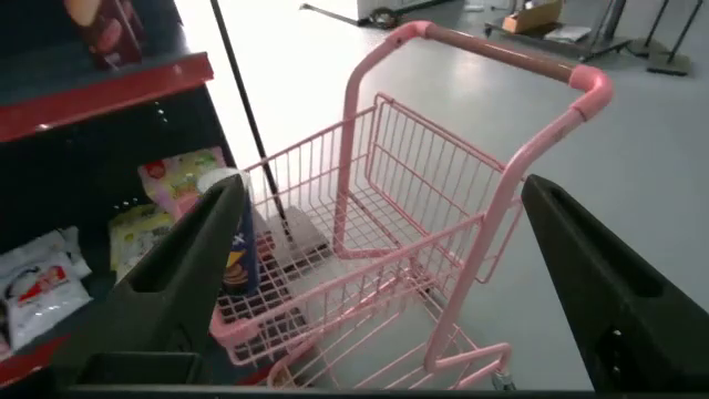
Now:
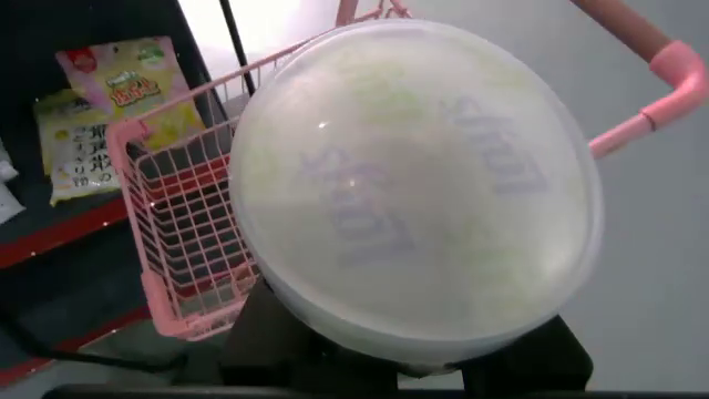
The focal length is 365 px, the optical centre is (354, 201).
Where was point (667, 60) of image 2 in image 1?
[578, 76]
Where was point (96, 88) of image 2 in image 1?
[163, 190]
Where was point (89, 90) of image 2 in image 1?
[158, 192]
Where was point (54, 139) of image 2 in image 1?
[123, 241]
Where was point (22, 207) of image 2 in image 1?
[90, 298]
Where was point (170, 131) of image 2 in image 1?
hidden
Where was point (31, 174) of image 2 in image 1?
[100, 271]
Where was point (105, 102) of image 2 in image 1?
[168, 201]
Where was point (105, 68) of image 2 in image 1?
[172, 174]
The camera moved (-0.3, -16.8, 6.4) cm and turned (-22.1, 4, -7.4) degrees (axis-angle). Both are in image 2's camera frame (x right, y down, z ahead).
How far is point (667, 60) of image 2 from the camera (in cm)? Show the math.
In image 1: (578, 76)
Lens distortion: small
Corrected for the turn = (578, 76) rotated by (22.1, -4, 7.4) degrees = (615, -66)
Parallax in y = -66 - 60 = -126 px
Pixels from centre = -66 - 201 = -267 px
Depth = (focal length * move down - pixels from centre * move ahead) / parallax = (365 * (-16.8) - (-267) * 6.4) / (-126) = (-6132 - (-1708.8)) / (-126) = -4423.2 / (-126) = 35.1 cm
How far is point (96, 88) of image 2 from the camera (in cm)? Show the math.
In image 1: (163, 190)
Lens distortion: small
Corrected for the turn = (163, 190) rotated by (22.1, -4, 7.4) degrees = (119, 4)
Parallax in y = 4 - 88 = -84 px
Pixels from centre = 4 - 201 = -197 px
Depth = (focal length * move down - pixels from centre * move ahead) / parallax = (365 * (-16.8) - (-197) * 6.4) / (-84) = (-6132 - (-1260.8)) / (-84) = -4871.2 / (-84) = 58.0 cm
